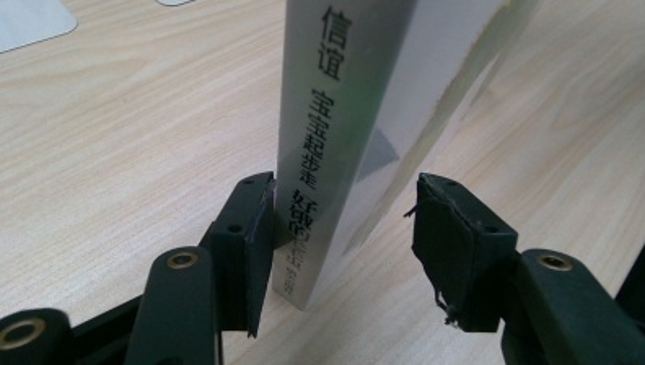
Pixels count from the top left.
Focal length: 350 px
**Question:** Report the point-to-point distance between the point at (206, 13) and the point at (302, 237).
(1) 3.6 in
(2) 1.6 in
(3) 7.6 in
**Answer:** (3)

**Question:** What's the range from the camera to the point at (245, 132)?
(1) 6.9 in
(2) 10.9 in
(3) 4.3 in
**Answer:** (1)

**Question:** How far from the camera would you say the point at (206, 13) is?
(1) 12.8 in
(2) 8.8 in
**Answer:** (2)

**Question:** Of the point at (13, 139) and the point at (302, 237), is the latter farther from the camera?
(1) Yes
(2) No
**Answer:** (2)

